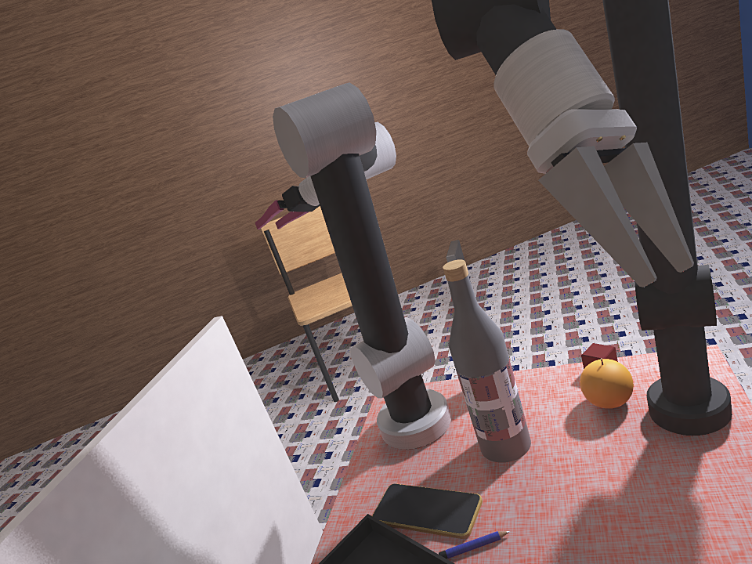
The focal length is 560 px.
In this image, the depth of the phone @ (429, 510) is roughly 75 cm.
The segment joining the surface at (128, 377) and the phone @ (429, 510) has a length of 300 cm.
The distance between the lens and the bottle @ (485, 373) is 74 cm.
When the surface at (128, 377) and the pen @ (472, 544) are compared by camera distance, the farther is the surface at (128, 377).
